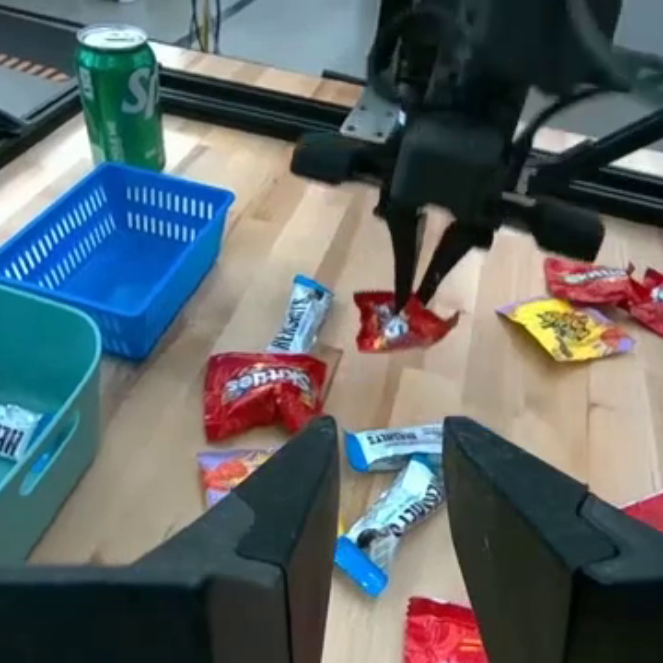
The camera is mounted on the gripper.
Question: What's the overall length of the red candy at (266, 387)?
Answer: 2.9 inches

